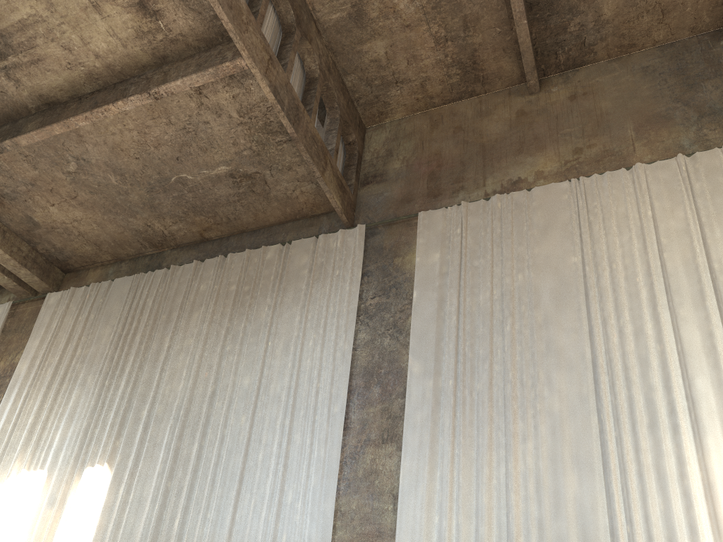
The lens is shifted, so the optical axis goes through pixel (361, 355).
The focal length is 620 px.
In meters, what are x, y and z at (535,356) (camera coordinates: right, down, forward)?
(2.34, 0.02, 8.36)

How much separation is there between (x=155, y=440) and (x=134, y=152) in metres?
5.05

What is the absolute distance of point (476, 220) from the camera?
10031 mm

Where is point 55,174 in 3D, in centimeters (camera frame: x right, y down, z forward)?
(-571, -336, 1157)

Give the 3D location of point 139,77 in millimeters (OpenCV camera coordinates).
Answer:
(-3398, -4238, 9494)

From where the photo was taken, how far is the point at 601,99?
1057cm

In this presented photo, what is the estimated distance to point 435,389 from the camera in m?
8.72

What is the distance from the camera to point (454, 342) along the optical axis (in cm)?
893

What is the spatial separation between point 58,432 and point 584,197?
9.86 metres

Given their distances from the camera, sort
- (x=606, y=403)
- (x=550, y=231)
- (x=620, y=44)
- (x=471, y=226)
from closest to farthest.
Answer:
(x=606, y=403)
(x=550, y=231)
(x=471, y=226)
(x=620, y=44)

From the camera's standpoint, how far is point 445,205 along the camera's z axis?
35.1ft

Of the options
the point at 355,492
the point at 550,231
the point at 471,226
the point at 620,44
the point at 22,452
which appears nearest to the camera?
the point at 355,492

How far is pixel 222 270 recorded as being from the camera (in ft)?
38.8

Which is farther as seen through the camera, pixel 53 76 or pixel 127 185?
pixel 127 185

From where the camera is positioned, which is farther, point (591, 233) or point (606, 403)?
point (591, 233)

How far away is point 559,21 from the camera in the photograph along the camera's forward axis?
1049cm

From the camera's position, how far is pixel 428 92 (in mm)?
11867

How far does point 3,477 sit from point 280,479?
19.3 ft

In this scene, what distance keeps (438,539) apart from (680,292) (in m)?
4.44

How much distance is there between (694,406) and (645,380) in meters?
0.62

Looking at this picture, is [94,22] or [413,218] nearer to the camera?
[94,22]

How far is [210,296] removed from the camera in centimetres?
1161

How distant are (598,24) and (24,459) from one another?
12.7 meters
